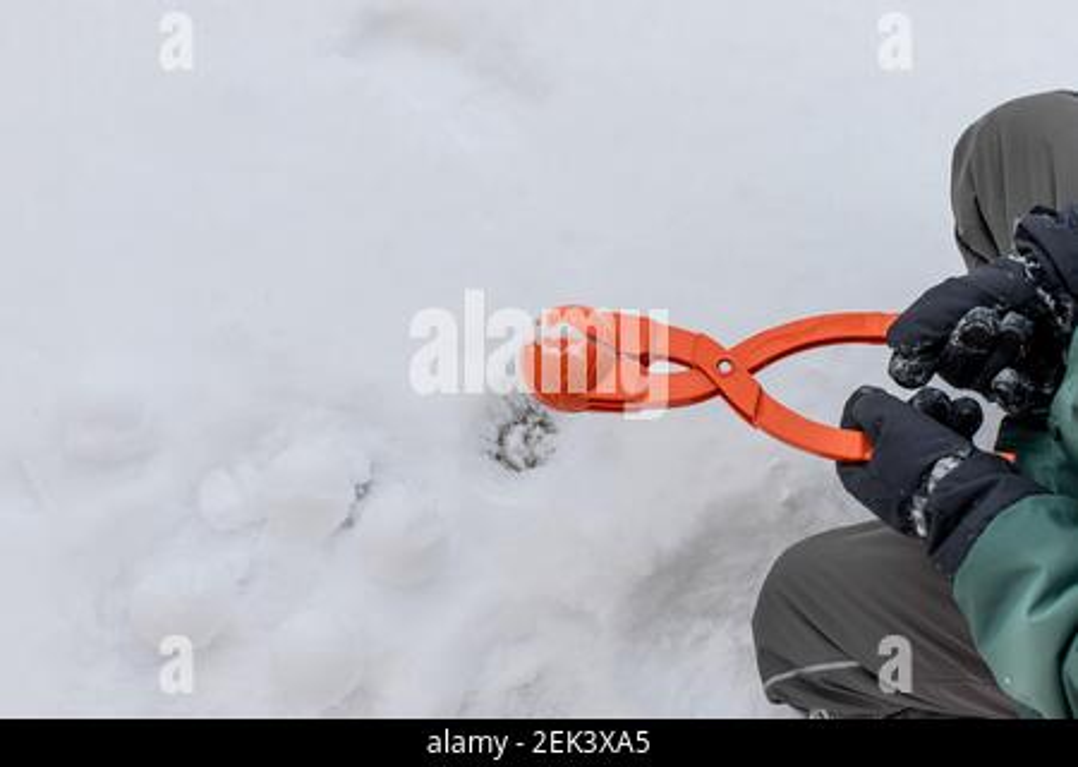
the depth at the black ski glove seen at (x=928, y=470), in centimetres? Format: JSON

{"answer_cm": 132}

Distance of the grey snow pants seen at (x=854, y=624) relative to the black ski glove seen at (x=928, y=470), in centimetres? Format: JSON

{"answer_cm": 16}

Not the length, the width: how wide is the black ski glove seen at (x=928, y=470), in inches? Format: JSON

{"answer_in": 4}

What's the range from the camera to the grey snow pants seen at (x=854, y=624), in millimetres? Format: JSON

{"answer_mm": 1423}

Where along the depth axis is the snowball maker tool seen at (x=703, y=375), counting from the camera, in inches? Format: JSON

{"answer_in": 57}

